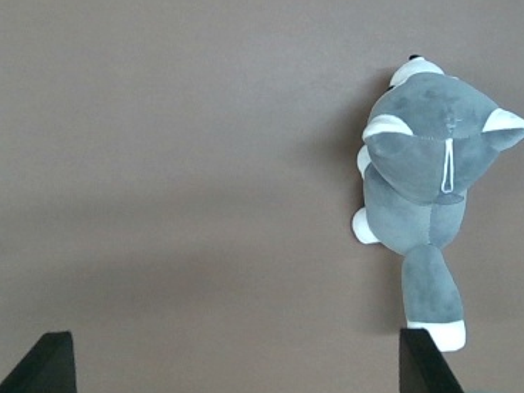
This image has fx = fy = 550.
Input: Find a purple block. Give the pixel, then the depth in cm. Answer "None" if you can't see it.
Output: None
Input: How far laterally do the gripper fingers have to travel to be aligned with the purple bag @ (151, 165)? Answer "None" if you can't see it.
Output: None
